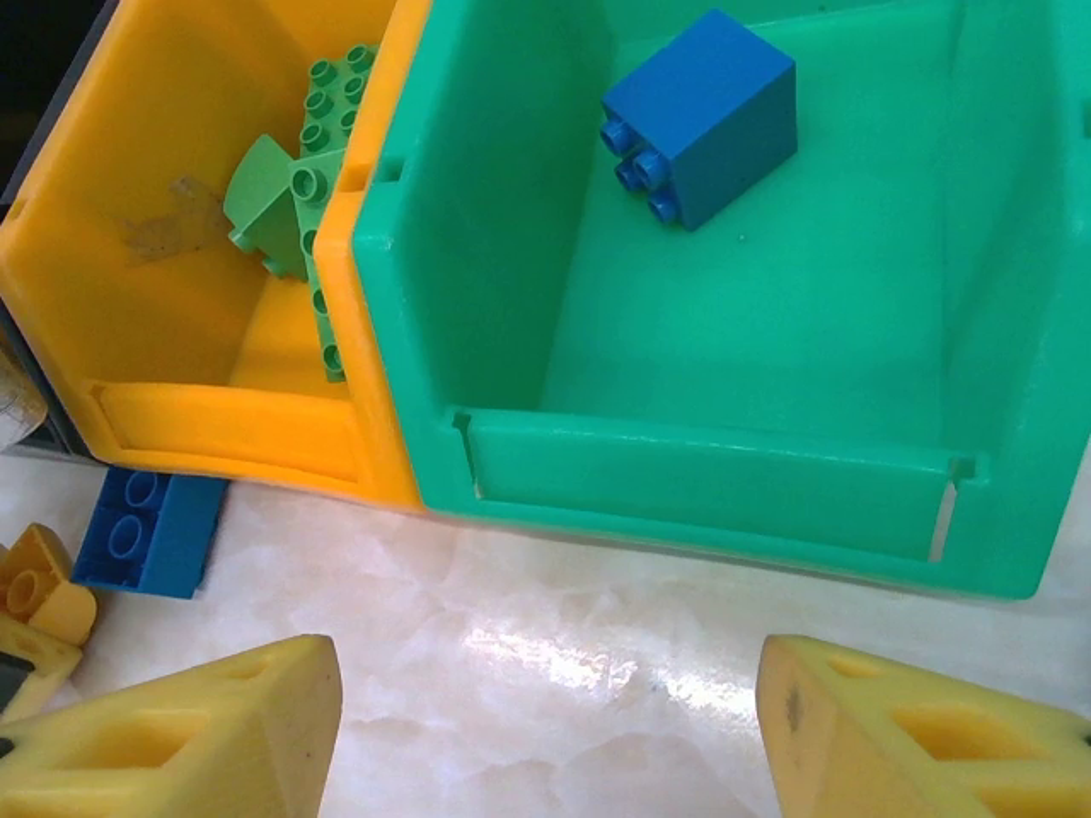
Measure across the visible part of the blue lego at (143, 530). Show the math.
True span ~ 3.8 cm
Opposite edges: (88, 522), (211, 541)
Span in pixels = sqrt((211 - 88)**2 + (541 - 522)**2) = 124 px
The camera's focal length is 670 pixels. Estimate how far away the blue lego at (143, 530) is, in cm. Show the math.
Distance from the camera = focal length * true span / span in pixels = 670 * 3.8 / 124 = 20.5 cm
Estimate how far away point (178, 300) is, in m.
0.215
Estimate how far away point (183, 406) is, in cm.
18.0
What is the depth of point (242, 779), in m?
0.066
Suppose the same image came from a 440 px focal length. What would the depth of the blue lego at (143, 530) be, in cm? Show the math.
Distance from the camera = focal length * true span / span in pixels = 440 * 3.8 / 124 = 13.5 cm
